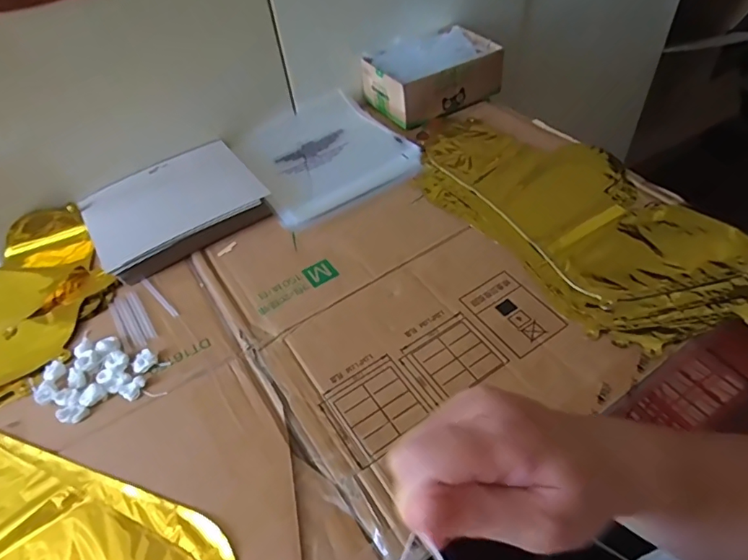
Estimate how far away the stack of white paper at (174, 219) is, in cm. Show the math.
Opposite edges: (95, 251), (252, 173)
True size ≈ 22.4 cm
Size in pixels = √((252 − 95)² + (251 − 173)²) = 175 px
Focal length ≈ 500 px
Depth = focal length × true size ÷ size in pixels = 500 × 22.4 ÷ 175 = 64.0 cm
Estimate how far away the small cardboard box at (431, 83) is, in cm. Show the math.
Opposite edges: (366, 99), (502, 48)
True size ≈ 22.4 cm
Size in pixels = √((502 − 366)² + (99 − 48)²) = 145 px
Depth = focal length × true size ÷ size in pixels = 500 × 22.4 ÷ 145 = 77.2 cm
